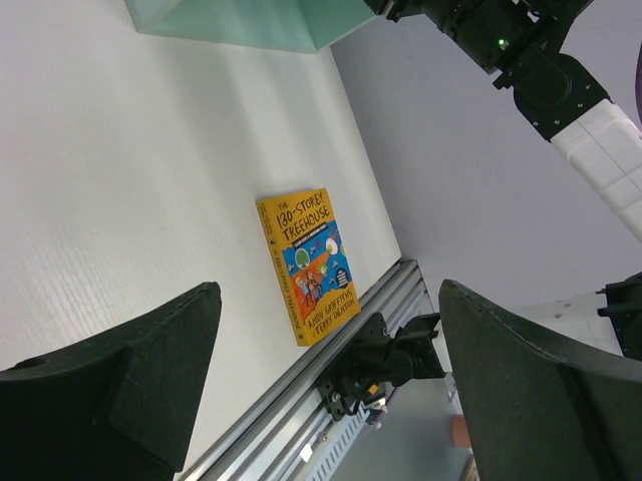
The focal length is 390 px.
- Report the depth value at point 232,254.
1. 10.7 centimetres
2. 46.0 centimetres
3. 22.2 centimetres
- 2.
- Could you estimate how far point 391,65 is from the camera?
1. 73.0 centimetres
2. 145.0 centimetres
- 1.
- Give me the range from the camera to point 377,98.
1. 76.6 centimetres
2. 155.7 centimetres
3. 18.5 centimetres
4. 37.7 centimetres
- 1.
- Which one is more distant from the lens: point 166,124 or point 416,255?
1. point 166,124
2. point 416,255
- 2.
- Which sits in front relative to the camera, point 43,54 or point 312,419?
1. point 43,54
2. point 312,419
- 1.
